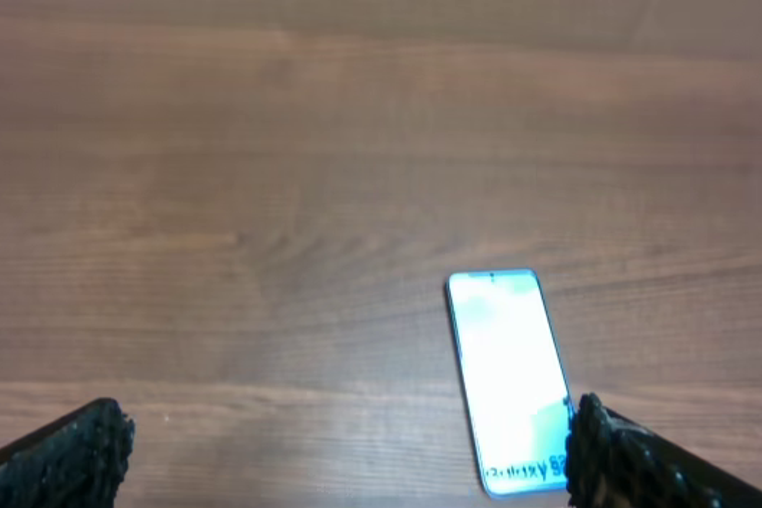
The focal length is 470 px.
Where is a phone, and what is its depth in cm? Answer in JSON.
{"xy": [517, 395], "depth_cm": 33.2}
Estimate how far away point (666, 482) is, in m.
0.069
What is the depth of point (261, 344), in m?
0.344
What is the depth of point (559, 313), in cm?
37.1
